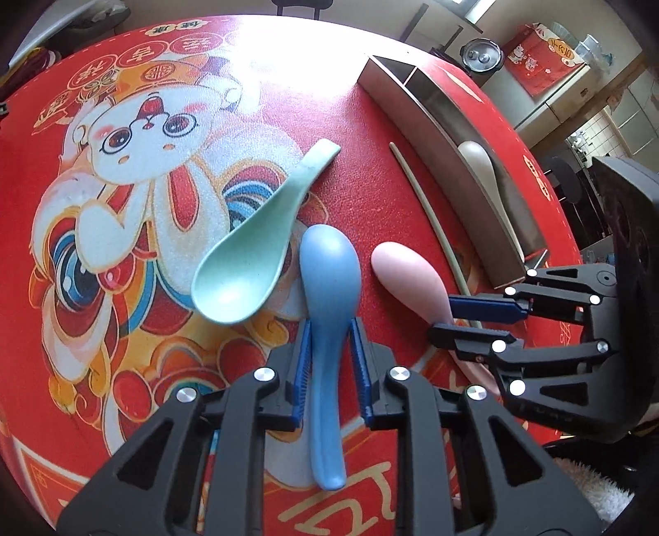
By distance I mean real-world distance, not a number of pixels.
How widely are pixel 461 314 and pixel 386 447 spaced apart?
0.10m

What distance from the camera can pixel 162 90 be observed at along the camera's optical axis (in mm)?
151

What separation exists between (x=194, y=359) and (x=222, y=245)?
5.9 centimetres

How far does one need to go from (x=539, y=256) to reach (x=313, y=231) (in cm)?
23.2

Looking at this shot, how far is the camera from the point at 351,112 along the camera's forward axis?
21.2cm

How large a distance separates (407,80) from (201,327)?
35.9 cm

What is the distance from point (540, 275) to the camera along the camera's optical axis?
131 millimetres

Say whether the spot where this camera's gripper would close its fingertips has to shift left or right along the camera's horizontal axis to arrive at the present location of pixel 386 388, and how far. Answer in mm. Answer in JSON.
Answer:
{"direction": "right", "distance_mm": 19}

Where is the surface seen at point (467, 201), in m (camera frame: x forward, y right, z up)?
(0.192, 0.119, 0.055)

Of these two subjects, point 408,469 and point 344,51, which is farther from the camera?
point 344,51

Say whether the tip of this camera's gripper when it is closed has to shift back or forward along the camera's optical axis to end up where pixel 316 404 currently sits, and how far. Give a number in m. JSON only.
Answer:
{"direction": "back", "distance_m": 0.018}

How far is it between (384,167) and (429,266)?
9.7 cm

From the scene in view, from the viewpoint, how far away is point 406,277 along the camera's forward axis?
0.14 metres

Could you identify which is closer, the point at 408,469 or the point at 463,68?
the point at 408,469

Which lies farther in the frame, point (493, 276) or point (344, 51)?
point (344, 51)

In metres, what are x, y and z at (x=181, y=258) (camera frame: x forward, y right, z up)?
(0.120, -0.080, 0.004)

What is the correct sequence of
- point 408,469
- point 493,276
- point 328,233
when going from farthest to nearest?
point 493,276, point 328,233, point 408,469

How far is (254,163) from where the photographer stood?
156 mm

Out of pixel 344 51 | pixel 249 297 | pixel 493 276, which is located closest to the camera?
pixel 249 297

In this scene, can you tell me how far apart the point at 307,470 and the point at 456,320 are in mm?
143

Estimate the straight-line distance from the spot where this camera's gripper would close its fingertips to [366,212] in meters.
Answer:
0.09

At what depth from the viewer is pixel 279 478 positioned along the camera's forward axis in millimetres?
97

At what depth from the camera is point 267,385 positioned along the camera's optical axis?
0.07m

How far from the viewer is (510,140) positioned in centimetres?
39.6

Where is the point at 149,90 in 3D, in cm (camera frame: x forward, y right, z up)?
(14.6, -16.5, 16.1)

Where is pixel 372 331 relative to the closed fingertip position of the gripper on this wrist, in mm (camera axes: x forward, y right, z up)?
(14, 26, -4)

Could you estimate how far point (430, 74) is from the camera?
361 mm
